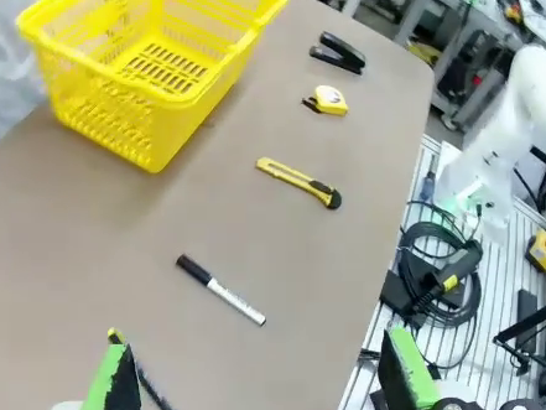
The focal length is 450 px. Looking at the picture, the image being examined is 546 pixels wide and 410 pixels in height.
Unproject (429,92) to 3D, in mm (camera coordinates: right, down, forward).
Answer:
(372, -268, 999)

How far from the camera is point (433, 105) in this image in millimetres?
2577

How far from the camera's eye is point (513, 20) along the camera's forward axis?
1876 millimetres

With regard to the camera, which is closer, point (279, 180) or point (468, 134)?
point (279, 180)

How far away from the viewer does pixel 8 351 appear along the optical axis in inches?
17.02

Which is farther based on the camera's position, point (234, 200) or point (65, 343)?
point (234, 200)

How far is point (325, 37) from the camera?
0.908 metres

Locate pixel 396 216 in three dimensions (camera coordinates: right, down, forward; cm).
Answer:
(21.2, 1.8, 74.3)

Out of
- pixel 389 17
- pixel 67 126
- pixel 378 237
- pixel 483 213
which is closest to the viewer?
pixel 67 126

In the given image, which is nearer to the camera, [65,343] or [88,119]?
[65,343]

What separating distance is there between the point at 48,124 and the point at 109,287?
287 millimetres

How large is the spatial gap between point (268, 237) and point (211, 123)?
0.222 m

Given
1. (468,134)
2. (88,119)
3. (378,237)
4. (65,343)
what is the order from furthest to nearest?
(468,134)
(378,237)
(88,119)
(65,343)

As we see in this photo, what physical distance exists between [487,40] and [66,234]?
297.0cm

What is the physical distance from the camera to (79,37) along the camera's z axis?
58.9cm

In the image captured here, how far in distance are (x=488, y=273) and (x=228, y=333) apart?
0.687 meters

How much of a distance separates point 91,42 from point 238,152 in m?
0.292

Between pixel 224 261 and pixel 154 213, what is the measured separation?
11.8 centimetres

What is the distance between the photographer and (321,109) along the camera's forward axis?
82.2cm

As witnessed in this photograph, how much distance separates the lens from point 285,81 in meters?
0.845

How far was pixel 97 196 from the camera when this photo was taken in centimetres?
58.3

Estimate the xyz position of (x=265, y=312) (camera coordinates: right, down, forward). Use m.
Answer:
(-0.009, 0.140, 0.570)

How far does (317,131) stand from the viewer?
0.794m
